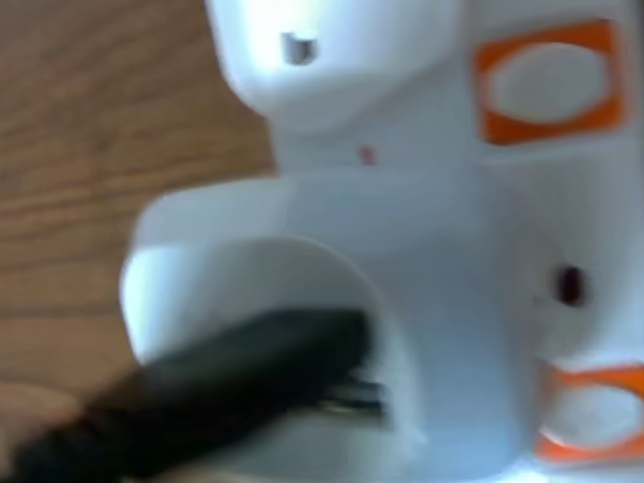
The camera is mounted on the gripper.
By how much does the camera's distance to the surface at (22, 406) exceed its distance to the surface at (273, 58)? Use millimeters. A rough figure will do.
145

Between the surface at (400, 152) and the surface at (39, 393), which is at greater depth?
surface at (39, 393)

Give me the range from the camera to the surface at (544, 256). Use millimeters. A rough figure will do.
94

